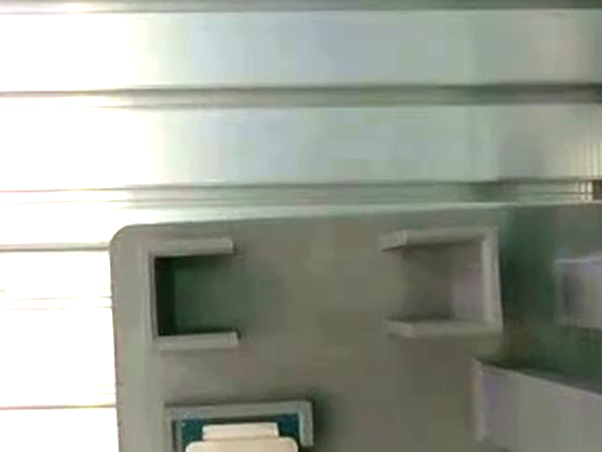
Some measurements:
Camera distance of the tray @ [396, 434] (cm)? about 33.2 centimeters
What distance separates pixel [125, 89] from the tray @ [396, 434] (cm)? about 17.5 centimeters
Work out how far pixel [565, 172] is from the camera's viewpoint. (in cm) about 35.3 centimeters
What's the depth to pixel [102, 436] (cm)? about 32.4 centimeters
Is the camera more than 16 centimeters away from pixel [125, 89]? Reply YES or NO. YES
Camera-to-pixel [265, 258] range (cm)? about 33.0 centimeters
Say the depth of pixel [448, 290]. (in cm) about 33.7 centimeters
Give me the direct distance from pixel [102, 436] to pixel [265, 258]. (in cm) about 9.6 centimeters
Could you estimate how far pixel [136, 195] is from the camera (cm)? about 33.2 centimeters
